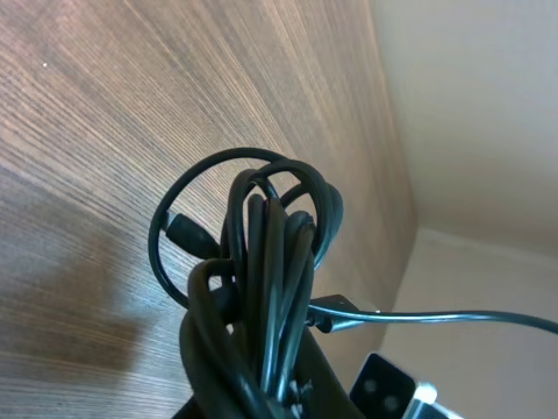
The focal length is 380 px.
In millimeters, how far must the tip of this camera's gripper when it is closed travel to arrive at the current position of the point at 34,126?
158

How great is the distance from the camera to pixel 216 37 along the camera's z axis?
26.3cm

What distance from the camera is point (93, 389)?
23.2cm

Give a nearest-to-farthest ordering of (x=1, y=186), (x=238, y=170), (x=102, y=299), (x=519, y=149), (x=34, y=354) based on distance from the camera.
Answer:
(x=1, y=186)
(x=34, y=354)
(x=102, y=299)
(x=238, y=170)
(x=519, y=149)

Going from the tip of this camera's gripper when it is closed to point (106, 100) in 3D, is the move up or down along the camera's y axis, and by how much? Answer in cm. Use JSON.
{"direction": "up", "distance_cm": 9.3}

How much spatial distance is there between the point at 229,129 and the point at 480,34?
0.354m

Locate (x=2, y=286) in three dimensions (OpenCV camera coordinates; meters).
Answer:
(-0.133, 0.037, 0.178)

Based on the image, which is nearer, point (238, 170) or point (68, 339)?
point (68, 339)

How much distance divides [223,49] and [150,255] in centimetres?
15.4

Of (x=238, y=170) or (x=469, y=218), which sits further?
(x=469, y=218)

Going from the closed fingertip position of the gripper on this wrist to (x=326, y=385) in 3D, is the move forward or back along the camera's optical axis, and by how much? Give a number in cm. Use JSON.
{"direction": "back", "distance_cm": 3.1}

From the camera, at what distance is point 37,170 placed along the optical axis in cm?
18.1

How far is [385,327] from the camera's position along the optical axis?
0.888 meters

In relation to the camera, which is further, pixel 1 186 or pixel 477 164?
pixel 477 164

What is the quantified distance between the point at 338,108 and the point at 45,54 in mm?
331

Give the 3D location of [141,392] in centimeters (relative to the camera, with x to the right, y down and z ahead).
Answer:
(-9.9, 13.2, 26.8)

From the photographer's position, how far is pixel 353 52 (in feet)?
1.479

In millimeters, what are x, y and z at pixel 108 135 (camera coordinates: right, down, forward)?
(-95, -41, 209)

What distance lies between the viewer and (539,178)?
642 millimetres

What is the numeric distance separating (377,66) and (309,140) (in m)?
0.197

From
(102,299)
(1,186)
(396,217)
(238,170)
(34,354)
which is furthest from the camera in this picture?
(396,217)

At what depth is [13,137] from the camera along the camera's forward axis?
169mm

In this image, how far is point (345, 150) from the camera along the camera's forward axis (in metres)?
0.489

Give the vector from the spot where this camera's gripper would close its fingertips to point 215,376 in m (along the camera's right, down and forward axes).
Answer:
(-0.009, -0.005, -0.029)

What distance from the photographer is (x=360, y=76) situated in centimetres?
48.0

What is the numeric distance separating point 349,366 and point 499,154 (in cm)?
45.5

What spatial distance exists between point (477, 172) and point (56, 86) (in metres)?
0.696
